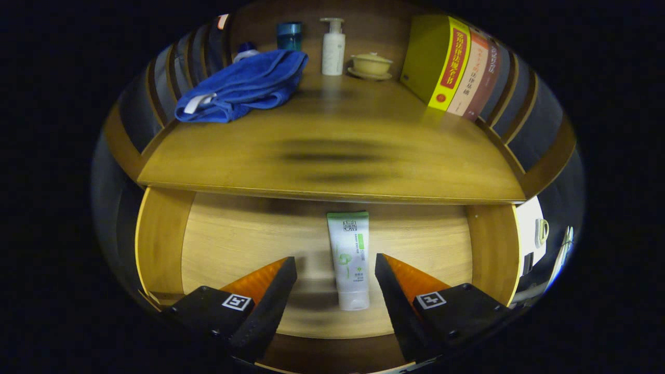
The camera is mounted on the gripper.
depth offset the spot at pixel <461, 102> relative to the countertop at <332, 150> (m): 0.052
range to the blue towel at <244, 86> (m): 0.129
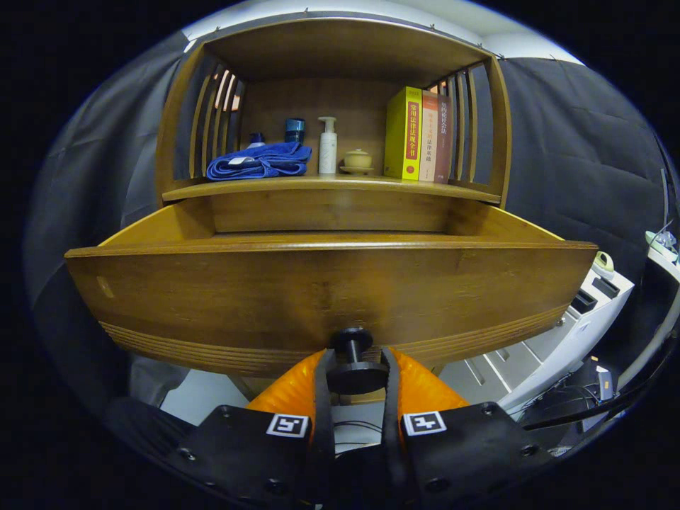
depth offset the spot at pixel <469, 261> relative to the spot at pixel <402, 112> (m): -0.293
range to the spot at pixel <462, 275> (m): 0.134
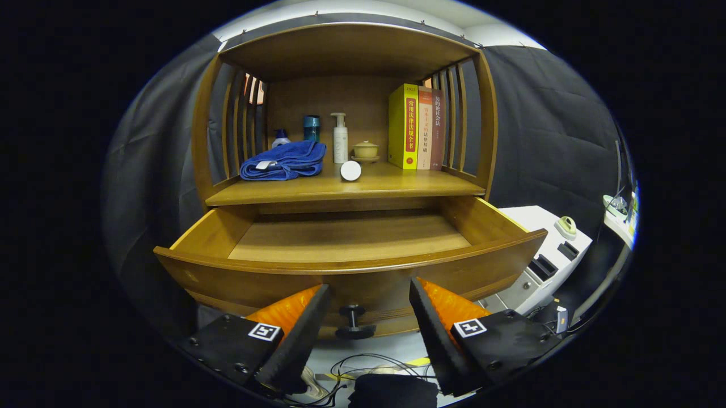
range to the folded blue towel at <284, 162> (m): 0.352
